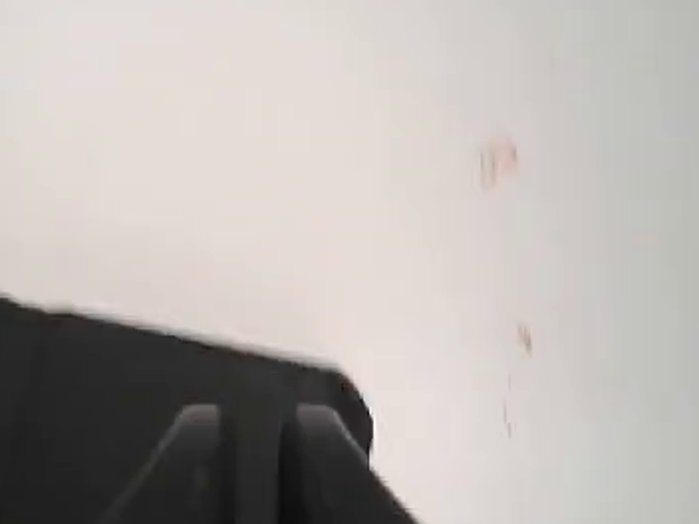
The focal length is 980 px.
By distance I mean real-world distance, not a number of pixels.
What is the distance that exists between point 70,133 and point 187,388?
0.128 meters

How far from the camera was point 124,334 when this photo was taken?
0.948 ft

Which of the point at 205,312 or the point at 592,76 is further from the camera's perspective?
the point at 592,76

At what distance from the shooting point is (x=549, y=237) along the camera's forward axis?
391 millimetres

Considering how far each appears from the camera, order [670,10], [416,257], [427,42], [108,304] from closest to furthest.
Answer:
[108,304] < [416,257] < [427,42] < [670,10]

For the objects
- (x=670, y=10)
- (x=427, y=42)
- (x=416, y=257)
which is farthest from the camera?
(x=670, y=10)

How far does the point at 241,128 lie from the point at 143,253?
0.063 meters

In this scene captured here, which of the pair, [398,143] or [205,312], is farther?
[398,143]

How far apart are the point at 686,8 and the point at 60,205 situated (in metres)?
0.274

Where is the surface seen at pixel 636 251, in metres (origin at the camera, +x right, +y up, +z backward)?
(0.111, 0.004, -0.397)

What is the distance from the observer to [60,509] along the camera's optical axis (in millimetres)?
268

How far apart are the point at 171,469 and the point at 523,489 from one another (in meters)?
0.278

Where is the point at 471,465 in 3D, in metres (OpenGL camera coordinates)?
(0.043, -0.072, -0.356)

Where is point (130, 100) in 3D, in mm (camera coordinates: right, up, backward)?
(-84, 63, -371)

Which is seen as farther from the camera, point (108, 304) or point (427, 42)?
point (427, 42)

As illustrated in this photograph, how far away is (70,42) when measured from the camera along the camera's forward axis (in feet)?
1.220

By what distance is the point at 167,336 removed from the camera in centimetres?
29.2

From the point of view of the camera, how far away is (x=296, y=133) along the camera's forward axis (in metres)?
0.381

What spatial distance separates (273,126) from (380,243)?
0.062 metres

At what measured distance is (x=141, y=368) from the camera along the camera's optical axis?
0.285 meters

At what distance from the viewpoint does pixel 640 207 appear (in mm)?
402

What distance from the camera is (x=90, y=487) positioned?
27.1 cm
